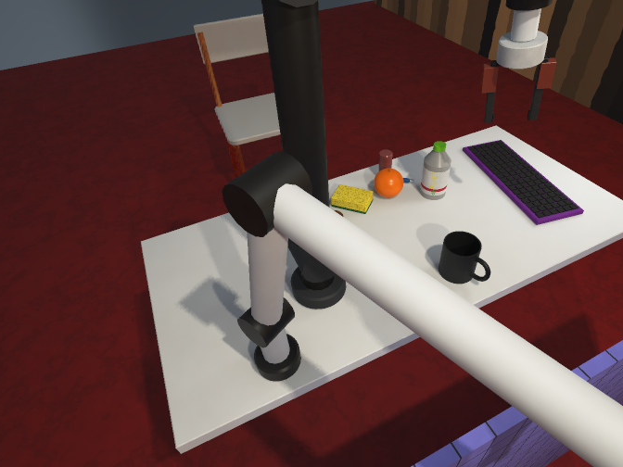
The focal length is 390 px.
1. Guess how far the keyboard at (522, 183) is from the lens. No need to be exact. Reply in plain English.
The z-distance from the camera to the keyboard at (522, 183) is 101 cm.
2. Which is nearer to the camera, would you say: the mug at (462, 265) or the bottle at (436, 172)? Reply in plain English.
Of the mug at (462, 265) and the bottle at (436, 172), the one in front from the camera's view is the mug.
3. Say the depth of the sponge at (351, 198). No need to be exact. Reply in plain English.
The camera is separated from the sponge at (351, 198) by 100 cm.
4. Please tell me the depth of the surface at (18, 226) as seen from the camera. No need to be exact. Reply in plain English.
Looking through the camera, the surface at (18, 226) is about 225 cm away.
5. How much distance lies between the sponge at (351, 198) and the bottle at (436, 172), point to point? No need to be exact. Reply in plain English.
The distance of the sponge at (351, 198) from the bottle at (436, 172) is about 22 cm.
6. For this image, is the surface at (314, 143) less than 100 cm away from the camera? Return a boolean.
true
